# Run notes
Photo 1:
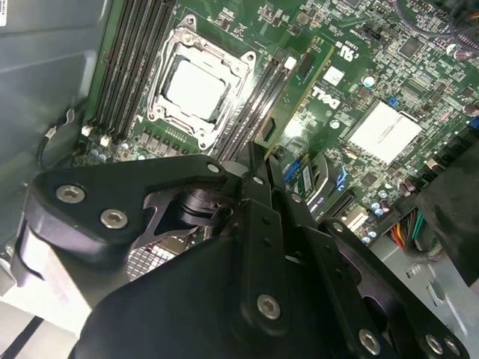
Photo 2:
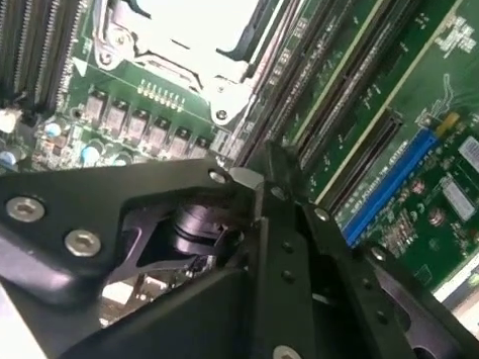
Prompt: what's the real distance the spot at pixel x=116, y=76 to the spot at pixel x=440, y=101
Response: 5.6 inches

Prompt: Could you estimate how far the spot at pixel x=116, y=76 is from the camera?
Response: 7.1 inches

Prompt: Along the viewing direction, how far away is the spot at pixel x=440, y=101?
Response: 6.8 inches

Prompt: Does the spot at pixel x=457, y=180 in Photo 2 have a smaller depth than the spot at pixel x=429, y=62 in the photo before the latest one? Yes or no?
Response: yes

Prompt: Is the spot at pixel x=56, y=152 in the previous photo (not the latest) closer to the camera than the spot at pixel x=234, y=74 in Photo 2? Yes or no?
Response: no

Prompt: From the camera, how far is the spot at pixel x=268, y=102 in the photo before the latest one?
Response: 10.2 inches

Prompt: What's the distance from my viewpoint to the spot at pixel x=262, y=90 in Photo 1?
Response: 10.0 inches

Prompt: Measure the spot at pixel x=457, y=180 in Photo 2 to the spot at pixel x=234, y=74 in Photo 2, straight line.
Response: 3.8 inches

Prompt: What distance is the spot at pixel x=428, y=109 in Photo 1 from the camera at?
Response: 9.5 inches

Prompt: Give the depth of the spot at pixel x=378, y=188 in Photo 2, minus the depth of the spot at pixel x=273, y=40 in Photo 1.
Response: -1.7 inches

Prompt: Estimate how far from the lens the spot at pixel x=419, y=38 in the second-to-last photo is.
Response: 8.6 inches

